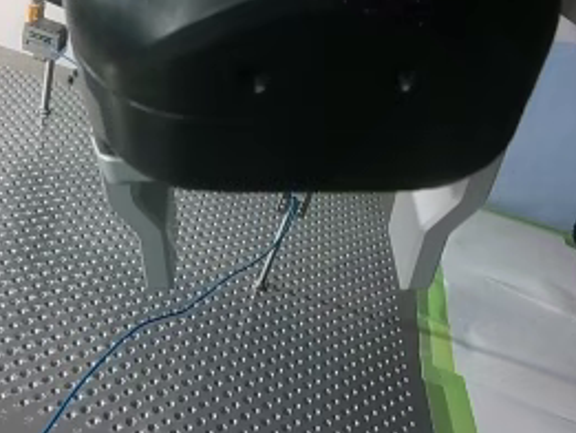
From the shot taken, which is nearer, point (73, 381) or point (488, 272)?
point (73, 381)

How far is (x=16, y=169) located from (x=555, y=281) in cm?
79.5

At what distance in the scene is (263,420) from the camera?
2.019ft

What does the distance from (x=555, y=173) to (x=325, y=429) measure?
0.871 m

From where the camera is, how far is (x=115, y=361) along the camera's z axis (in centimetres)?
61.2

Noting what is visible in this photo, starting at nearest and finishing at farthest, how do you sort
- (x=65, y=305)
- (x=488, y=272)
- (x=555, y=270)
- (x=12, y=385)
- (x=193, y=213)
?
(x=12, y=385) → (x=65, y=305) → (x=193, y=213) → (x=488, y=272) → (x=555, y=270)

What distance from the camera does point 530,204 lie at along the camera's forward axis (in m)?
1.276

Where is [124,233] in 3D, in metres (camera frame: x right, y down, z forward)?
(-0.191, 0.019, 0.771)

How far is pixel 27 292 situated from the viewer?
64.4cm

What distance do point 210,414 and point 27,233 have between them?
0.293 meters

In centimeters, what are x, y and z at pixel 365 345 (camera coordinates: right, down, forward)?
(8.6, 14.4, 75.1)

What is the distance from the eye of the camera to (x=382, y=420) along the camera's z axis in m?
0.668

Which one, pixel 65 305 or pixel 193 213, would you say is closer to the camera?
pixel 65 305

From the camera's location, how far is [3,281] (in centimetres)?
64.5

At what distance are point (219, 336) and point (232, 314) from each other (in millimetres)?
40

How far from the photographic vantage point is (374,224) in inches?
38.59

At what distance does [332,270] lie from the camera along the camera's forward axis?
0.851 m
